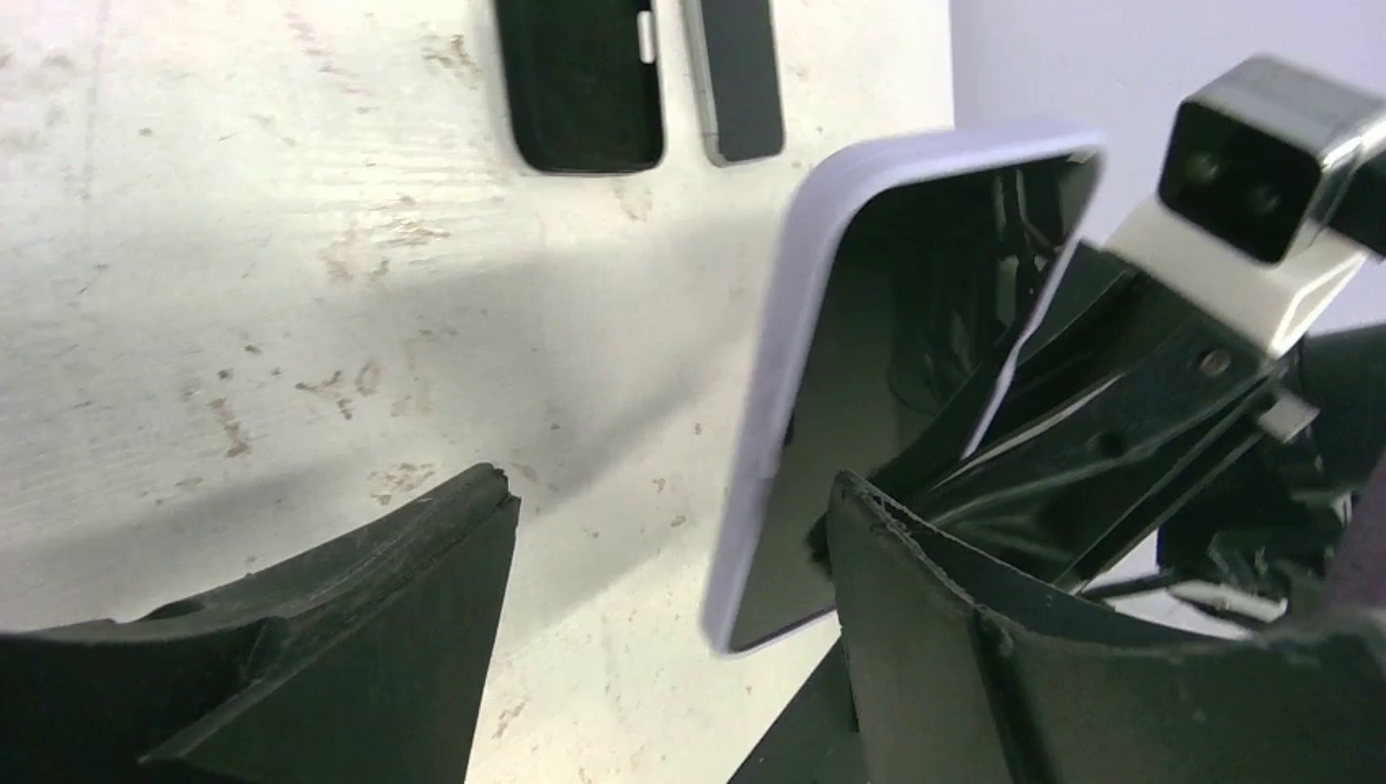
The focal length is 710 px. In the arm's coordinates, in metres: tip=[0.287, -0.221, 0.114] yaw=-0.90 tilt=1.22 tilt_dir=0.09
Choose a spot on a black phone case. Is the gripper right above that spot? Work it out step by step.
Black phone case: pixel (579, 80)
Spot straight below the gripper: (381, 458)
Offset right in the picture ≈ 0.070 m
Offset up in the picture ≈ 0.138 m
Picture right, in the arm's axes = (cos(yaw), sin(yaw)) = (cos(-0.90), sin(-0.90)) = (0.622, -0.783)
Picture up, in the arm's axes = (-sin(yaw), cos(yaw)) = (0.783, 0.622)
Move = offset right × picture right + offset up × picture up = 0.070 × (0.622, -0.783) + 0.138 × (0.783, 0.622) = (0.152, 0.031) m
Goal = tip + move = (0.287, -0.221) + (0.152, 0.031) = (0.439, -0.190) m
Distance to move = √(0.152² + 0.031²) = 0.155 m
Lined up (within 0.02 m)? 0.155 ≥ 0.02, so no
